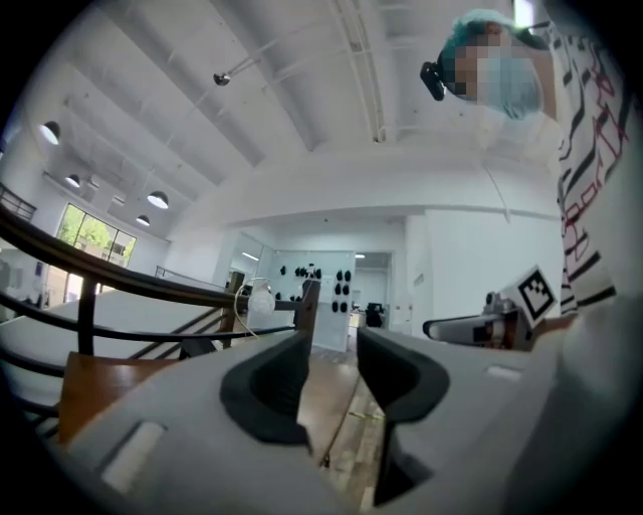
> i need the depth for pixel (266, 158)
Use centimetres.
Approximately 304.6 cm.
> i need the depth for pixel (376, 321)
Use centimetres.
Approximately 585.4 cm.
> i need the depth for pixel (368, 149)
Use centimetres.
Approximately 208.8 cm.
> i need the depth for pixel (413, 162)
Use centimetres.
Approximately 172.8 cm.
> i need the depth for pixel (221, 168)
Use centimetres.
Approximately 320.4 cm.
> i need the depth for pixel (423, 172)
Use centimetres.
Approximately 162.5 cm.
